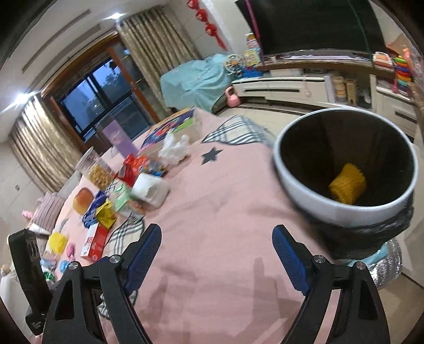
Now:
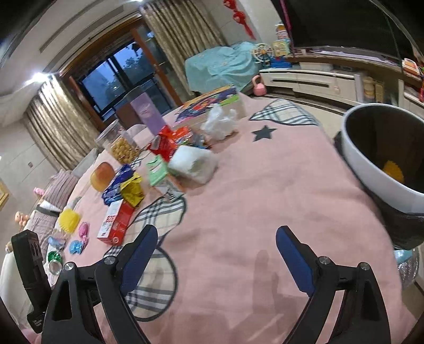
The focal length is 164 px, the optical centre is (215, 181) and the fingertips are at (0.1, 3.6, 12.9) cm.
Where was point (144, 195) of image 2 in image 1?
[116, 218]
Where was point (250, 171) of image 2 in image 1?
[194, 194]
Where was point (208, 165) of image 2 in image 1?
[159, 191]
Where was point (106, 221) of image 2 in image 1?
[86, 242]
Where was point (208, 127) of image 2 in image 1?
[164, 155]
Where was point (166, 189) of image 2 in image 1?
[129, 213]
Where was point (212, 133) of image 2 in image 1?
[167, 159]
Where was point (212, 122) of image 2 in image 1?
[166, 150]
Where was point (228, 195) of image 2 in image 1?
[175, 216]
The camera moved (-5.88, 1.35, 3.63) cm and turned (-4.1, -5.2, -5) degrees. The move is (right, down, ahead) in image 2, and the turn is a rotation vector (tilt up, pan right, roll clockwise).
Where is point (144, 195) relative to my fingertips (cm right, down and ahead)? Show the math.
In image 1: (116, 218)
Lens distortion: too large to triangulate
Estimated depth ≈ 30.0 cm
Right of the camera ≈ -14.0 cm
Down from the camera ≈ 2.7 cm
Offset = (right, down, depth) − fingertips = (-14.0, 2.7, 30.0) − (0.1, 3.6, 12.9) = (-14.1, -0.9, 17.1) cm
Is that point where the fingertips would close? no
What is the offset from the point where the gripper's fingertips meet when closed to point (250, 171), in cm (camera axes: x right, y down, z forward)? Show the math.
In image 1: (194, 194)
Lens distortion: small
Without the rotation = (194, 194) rotated by (4.1, 5.2, 5) degrees = (208, 181)
Parallax in x = 208 − 250 = -42 px
Pixels from centre = 208 − 215 = -7 px
Depth = (focal length × move right − pixels from centre × move ahead) ÷ parallax = (164 × (-5.88) − (-7) × 3.63) ÷ (-42) = (-964.32 − (-25.41)) ÷ (-42) = -938.91 ÷ (-42) = 22.4 cm
Right of the camera ≈ 4.9 cm
Down from the camera ≈ -1.5 cm
Offset = (right, down, depth) − fingertips = (4.9, -1.5, 22.4) − (0.1, 3.6, 12.9) = (4.8, -5.1, 9.5) cm
Is that point where the fingertips would close? no
